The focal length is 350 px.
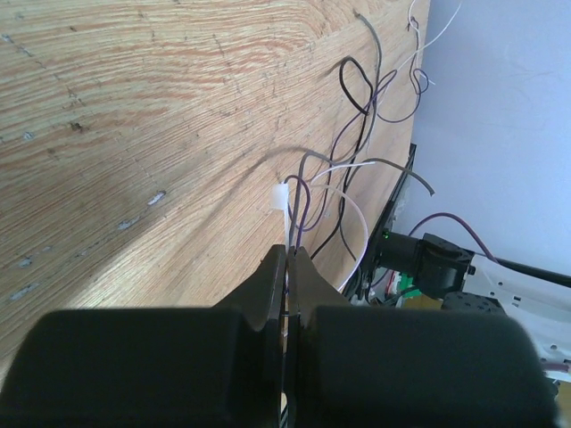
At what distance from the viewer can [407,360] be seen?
31 mm

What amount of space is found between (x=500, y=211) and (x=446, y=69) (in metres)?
0.34

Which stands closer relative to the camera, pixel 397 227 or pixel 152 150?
pixel 152 150

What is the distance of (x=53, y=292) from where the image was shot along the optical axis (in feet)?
0.35

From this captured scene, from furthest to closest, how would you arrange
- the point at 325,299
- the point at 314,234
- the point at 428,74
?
1. the point at 428,74
2. the point at 314,234
3. the point at 325,299

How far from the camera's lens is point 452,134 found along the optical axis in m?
0.74

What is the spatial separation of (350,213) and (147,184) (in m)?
0.32

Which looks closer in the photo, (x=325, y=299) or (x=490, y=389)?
(x=490, y=389)

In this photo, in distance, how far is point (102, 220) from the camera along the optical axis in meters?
0.12

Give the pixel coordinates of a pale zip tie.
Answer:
[280, 198]

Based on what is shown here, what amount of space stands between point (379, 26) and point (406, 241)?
0.34 m

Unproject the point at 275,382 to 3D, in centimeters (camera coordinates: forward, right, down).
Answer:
(6.1, -0.2, 2.9)

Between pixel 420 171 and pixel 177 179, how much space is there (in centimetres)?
77.0

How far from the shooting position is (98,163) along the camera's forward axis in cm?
11.3

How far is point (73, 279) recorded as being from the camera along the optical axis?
0.11 metres

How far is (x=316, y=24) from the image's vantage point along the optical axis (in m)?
0.23

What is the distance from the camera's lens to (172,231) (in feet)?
0.50

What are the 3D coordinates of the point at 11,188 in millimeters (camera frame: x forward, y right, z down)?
(91, -73, -7)
